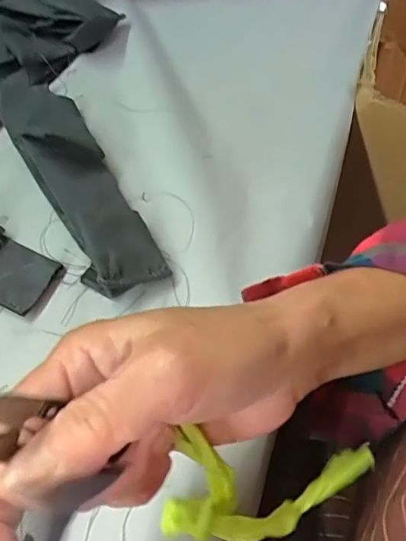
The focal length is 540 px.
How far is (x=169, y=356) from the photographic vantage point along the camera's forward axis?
173mm

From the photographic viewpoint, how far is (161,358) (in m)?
0.173

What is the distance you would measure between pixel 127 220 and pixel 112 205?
0.69 inches

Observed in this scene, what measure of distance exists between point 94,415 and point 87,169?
24.3cm

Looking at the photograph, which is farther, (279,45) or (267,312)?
(279,45)

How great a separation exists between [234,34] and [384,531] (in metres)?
0.386

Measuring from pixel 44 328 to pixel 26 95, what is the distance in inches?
7.63

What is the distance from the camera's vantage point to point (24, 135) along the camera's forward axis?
382 mm

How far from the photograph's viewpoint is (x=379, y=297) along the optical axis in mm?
231

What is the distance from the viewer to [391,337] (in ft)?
0.793

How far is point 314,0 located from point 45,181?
277 mm

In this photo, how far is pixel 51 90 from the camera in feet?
1.419

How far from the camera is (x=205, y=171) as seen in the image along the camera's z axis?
1.263 ft

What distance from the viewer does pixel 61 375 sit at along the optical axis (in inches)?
7.47

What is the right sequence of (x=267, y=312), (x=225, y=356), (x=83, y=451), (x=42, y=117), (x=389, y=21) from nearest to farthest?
(x=83, y=451)
(x=225, y=356)
(x=267, y=312)
(x=42, y=117)
(x=389, y=21)

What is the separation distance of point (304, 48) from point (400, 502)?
1.118ft

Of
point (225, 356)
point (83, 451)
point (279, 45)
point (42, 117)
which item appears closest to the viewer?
point (83, 451)

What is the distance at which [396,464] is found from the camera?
287mm

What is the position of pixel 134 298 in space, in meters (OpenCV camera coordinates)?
(-0.043, 0.018, 0.342)

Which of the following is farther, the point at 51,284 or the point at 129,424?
the point at 51,284

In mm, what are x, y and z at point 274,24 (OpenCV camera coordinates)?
(58, -200, 445)

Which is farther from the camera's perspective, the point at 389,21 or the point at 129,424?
the point at 389,21

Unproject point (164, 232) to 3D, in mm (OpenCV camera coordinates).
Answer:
(-26, -25, 365)
